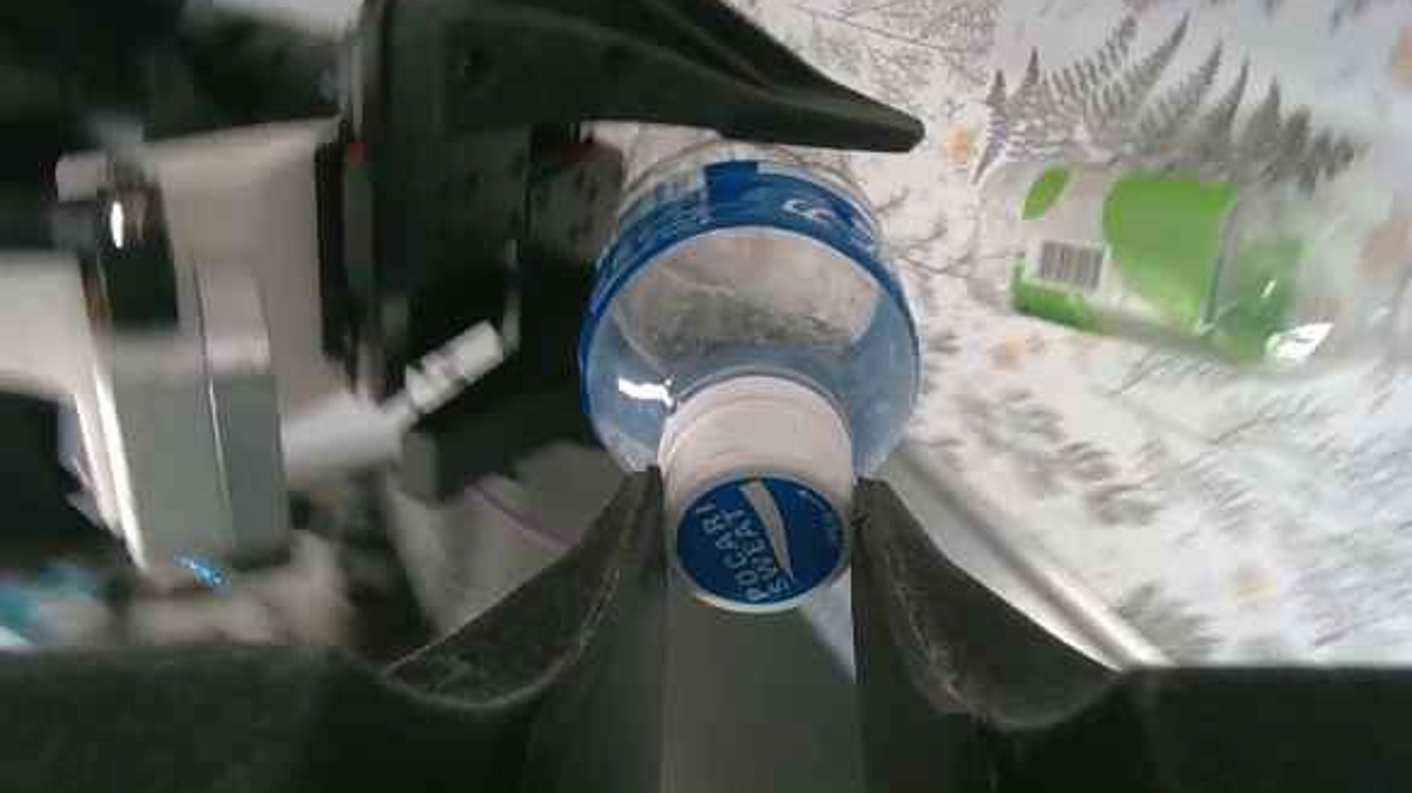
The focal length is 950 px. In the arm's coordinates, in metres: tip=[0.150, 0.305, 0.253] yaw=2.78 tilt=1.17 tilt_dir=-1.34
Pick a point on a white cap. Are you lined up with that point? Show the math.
White cap: pixel (755, 448)
Spot straight below the gripper: (767, 493)
Gap right in the image ≈ 0.010 m
Gap up in the image ≈ 0.008 m
Image right, in the arm's axes = (cos(yaw), sin(yaw)) = (cos(2.78), sin(2.78)) = (-0.935, 0.354)
Image up, in the arm's axes = (-sin(yaw), cos(yaw)) = (-0.354, -0.935)
Move = gap right × image right + gap up × image up = 0.010 × (-0.935, 0.354) + 0.008 × (-0.354, -0.935) = (-0.012, -0.004) m
Target = tip + move = (0.150, 0.305) + (-0.012, -0.004) = (0.138, 0.301) m
Distance to move = √((-0.012)² + (-0.004)²) = 0.013 m
Lined up (within 0.02 m)? 0.013 < 0.02, so yes
